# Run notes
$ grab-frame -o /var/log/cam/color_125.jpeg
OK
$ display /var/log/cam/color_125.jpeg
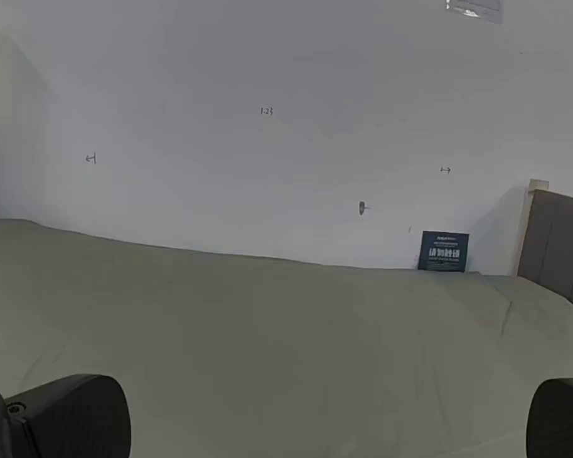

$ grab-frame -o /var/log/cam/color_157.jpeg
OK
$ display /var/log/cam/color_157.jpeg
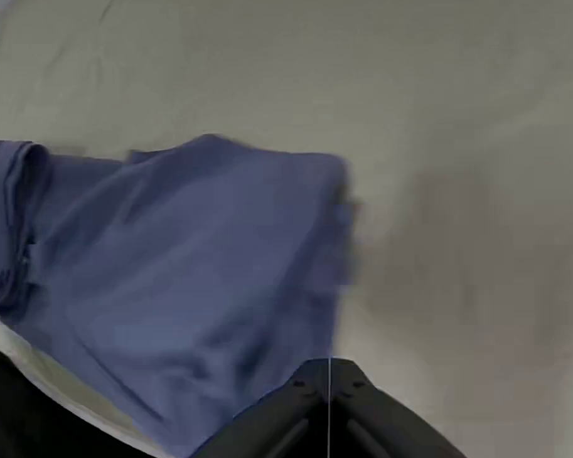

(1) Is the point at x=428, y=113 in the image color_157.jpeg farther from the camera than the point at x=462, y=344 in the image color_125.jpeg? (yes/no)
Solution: No.
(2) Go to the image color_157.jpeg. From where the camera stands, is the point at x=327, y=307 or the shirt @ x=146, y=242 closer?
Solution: The point at x=327, y=307.
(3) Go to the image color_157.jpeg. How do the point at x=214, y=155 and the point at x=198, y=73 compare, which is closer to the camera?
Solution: The point at x=214, y=155.
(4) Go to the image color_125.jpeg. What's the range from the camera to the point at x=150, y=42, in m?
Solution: 1.061 m.
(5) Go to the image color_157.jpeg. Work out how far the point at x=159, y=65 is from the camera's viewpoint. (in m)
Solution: 0.313 m.
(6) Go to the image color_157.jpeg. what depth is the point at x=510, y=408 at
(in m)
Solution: 0.144 m.
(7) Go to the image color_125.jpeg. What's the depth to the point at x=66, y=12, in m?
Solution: 1.046 m.
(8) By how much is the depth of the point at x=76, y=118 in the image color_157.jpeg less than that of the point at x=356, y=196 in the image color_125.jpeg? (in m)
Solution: 0.801 m.
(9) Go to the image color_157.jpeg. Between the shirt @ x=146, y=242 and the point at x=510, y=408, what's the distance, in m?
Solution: 0.245 m.
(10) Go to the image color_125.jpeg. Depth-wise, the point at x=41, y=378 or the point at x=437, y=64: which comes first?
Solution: The point at x=41, y=378.
